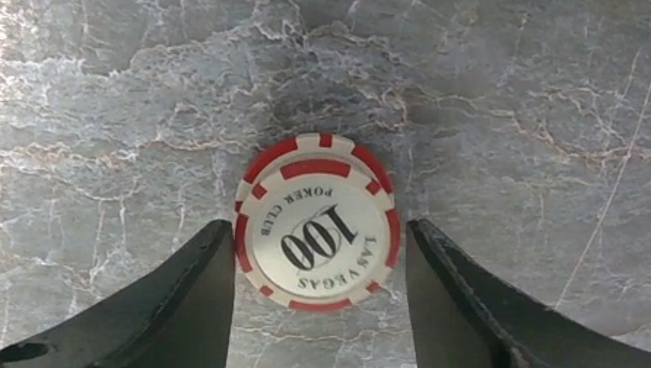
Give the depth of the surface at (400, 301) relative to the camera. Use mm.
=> around 180mm
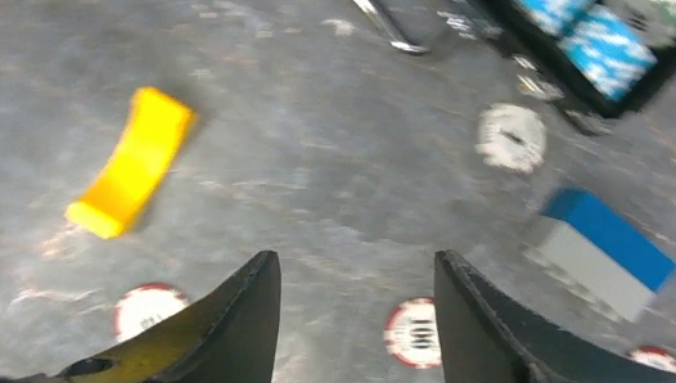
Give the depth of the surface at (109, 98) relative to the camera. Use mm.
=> around 303mm
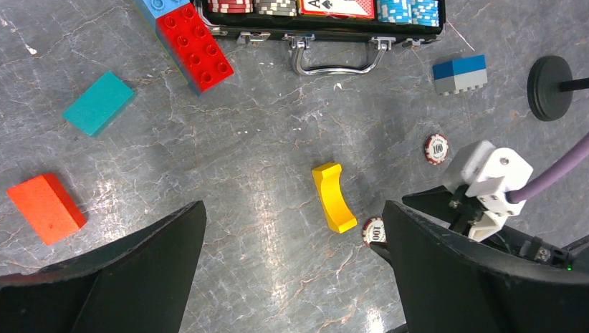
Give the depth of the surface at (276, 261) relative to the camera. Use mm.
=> around 345mm
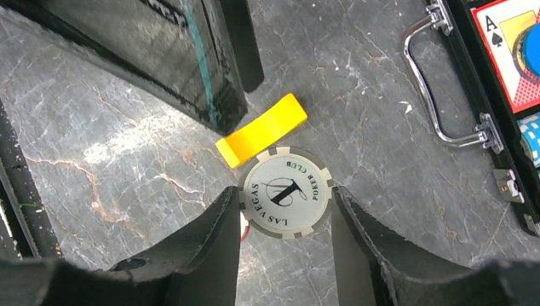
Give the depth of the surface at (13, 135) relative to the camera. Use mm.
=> around 343mm
